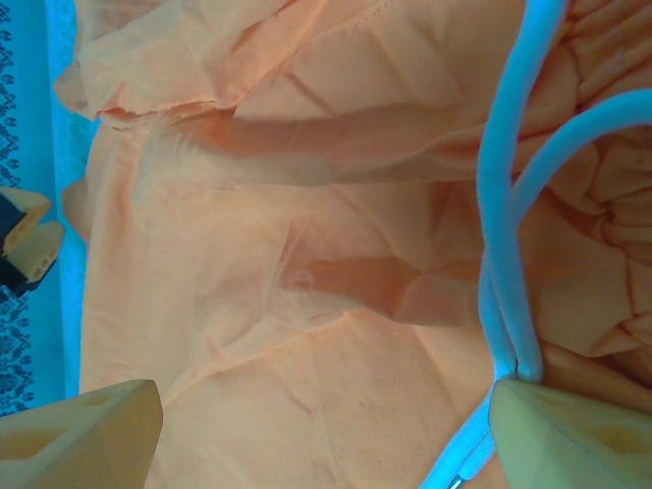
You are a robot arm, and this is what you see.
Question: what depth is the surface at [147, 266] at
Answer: roughly 10.4 inches

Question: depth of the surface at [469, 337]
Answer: roughly 4.1 inches

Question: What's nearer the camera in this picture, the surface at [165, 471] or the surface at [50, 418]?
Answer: the surface at [50, 418]

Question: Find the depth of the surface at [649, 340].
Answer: roughly 3.1 inches

